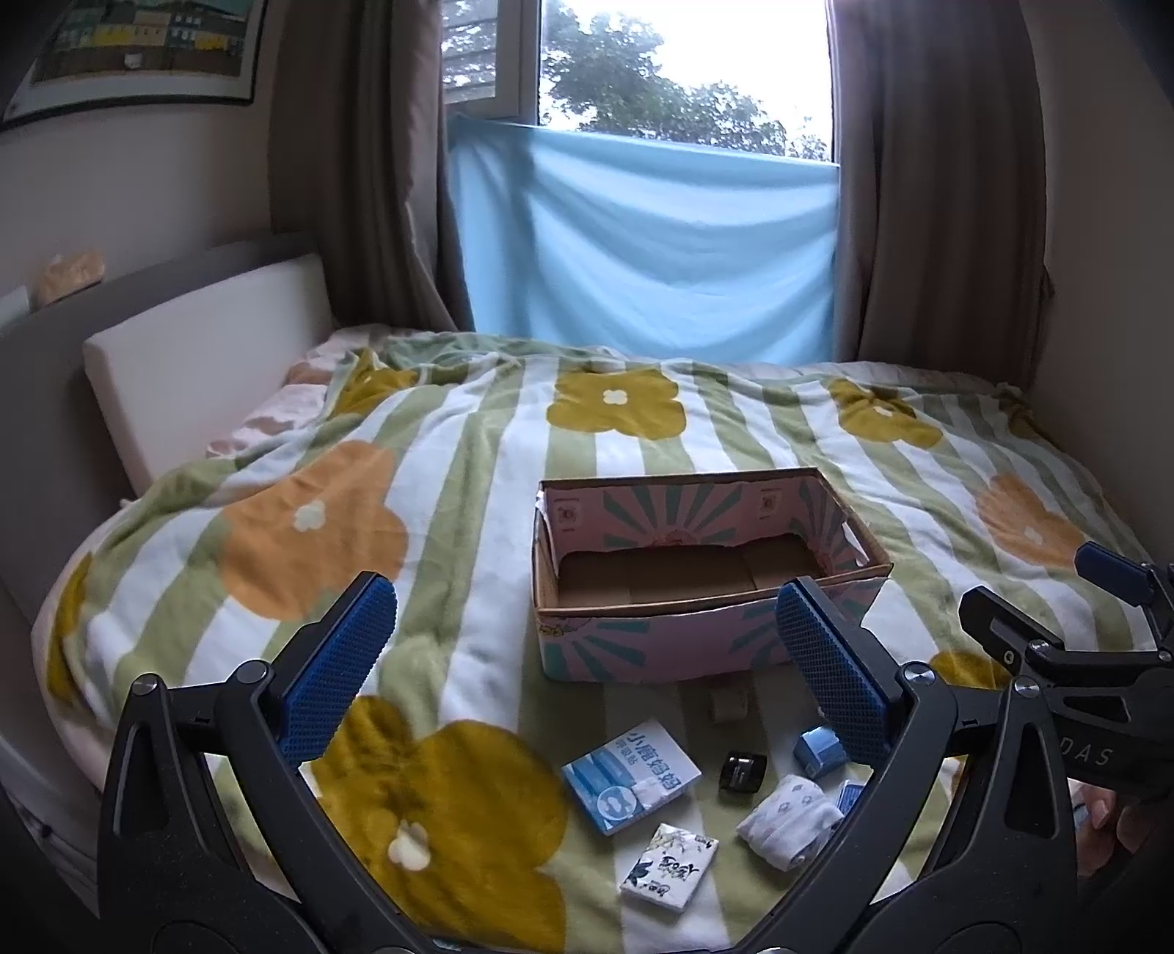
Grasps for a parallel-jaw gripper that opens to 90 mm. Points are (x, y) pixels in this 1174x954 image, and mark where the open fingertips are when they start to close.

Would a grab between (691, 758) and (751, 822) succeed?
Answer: No

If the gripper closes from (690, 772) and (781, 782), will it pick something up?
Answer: No

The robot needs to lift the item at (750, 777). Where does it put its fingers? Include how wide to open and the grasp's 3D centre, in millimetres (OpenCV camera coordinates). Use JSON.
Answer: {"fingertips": [[707, 769], [768, 778]], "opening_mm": 54, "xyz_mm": [120, 261, 280]}

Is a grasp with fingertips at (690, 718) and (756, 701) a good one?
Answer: Yes

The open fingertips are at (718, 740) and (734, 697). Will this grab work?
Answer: No

